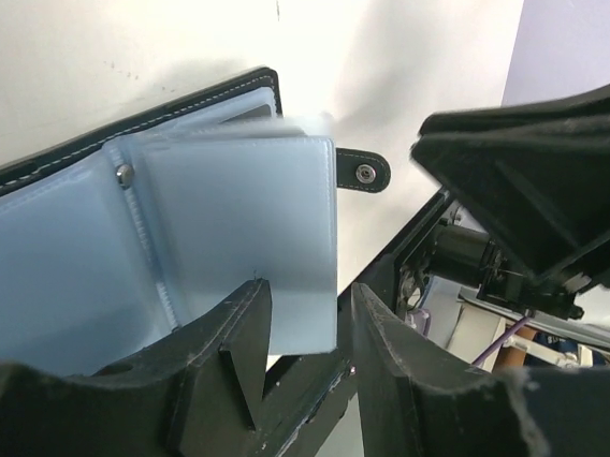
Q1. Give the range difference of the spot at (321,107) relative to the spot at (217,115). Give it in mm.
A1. 67

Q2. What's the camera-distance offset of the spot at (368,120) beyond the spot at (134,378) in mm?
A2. 202

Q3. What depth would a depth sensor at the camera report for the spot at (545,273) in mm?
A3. 180

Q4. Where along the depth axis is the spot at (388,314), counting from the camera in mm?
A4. 106

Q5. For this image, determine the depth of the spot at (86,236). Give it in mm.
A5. 120

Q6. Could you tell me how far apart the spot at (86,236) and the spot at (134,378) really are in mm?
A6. 69

